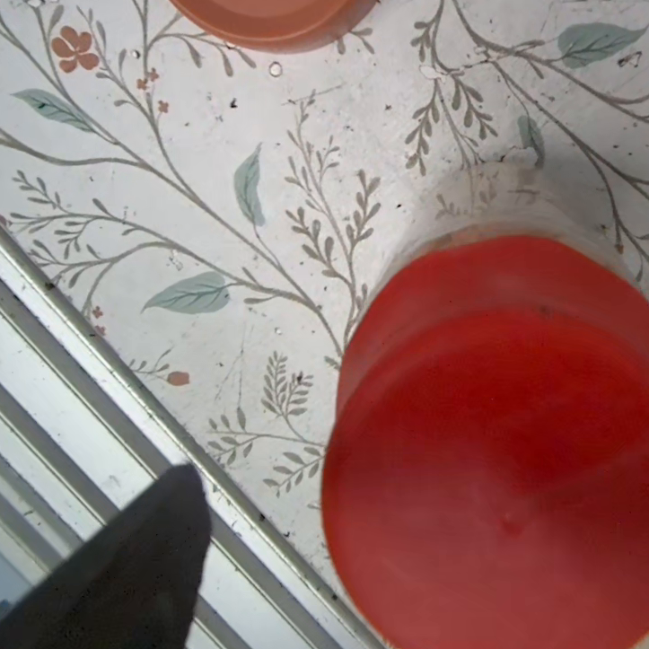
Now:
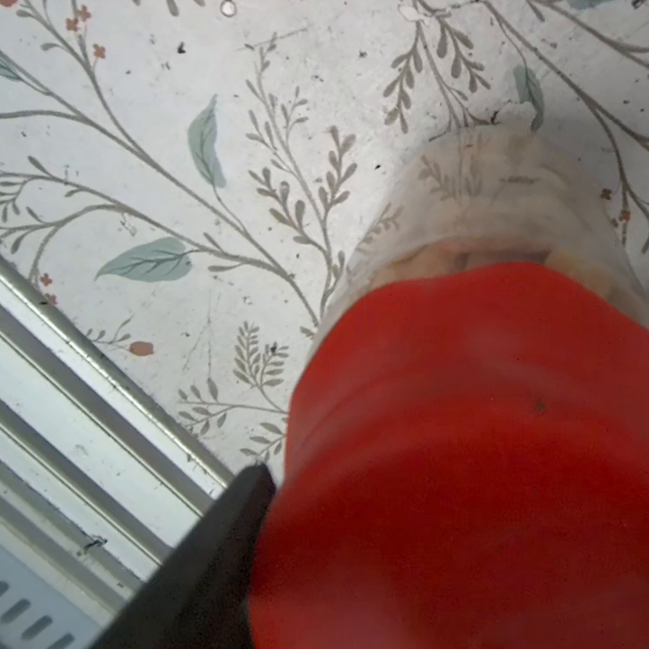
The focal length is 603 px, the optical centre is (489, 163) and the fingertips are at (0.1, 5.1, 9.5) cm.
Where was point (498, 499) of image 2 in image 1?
[519, 382]
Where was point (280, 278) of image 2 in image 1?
[308, 309]
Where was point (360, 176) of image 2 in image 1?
[383, 214]
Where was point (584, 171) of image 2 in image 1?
[582, 206]
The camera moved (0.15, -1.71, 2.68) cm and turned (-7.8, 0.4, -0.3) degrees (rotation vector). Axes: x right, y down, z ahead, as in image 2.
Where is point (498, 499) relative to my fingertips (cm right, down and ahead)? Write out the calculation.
Same point in image 1: (519, 382)
Lens distortion: small
Without the rotation = (519, 382) rotated by (7.8, -0.4, 0.3) degrees = (513, 293)
Disparity in y = 293 - 499 = -206 px
Pixels from centre = 293 - 163 = 130 px
Depth = (focal length · move down - pixels from centre · move ahead) / disparity = (603 · (-1.71) - 130 · 2.68) / (-206) = (-1031.13 - 348.4) / (-206) = -1379.53 / (-206) = 6.7 cm
Right of the camera ≈ 0.1 cm
Down from the camera ≈ 3.5 cm
From the fingertips = (right, down, depth) - fingertips = (0.1, 3.5, 6.7) - (0.1, 5.1, 9.5) = (0.0, -1.6, -2.8) cm
Between the fingers? no
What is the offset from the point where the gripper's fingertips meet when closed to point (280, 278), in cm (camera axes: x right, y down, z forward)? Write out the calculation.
Same point in image 1: (308, 309)
Lens distortion: small
Without the rotation = (308, 309) rotated by (7.8, -0.4, 0.3) degrees = (307, 224)
Disparity in y = 224 - 278 = -54 px
Pixels from centre = 224 - 163 = 61 px
Depth = (focal length · move down - pixels from centre · move ahead) / disparity = (603 · (-1.71) - 61 · 2.68) / (-54) = (-1031.13 - 163.48) / (-54) = -1194.61 / (-54) = 22.1 cm
Right of the camera ≈ -7.6 cm
Down from the camera ≈ 3.9 cm
From the fingertips = (right, down, depth) - fingertips = (-7.6, 3.9, 22.1) - (0.1, 5.1, 9.5) = (-7.7, -1.2, 12.6) cm
Between the fingers? no
